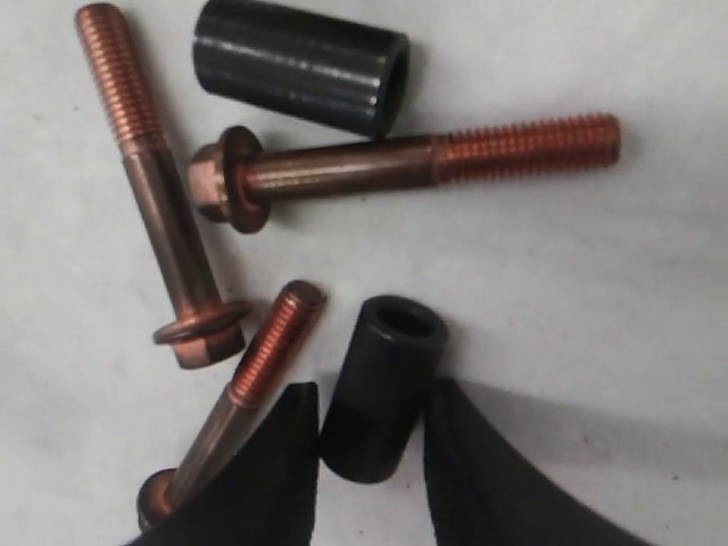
| object length the black sleeve near 383,381 | 1.4 inches |
| measured depth of the bolt near 257,370 | 4.5 inches |
| the black sleeve near 383,381 width | 0.7 inches |
| sensor-to-black sleeve near 383,381 distance | 4.0 inches |
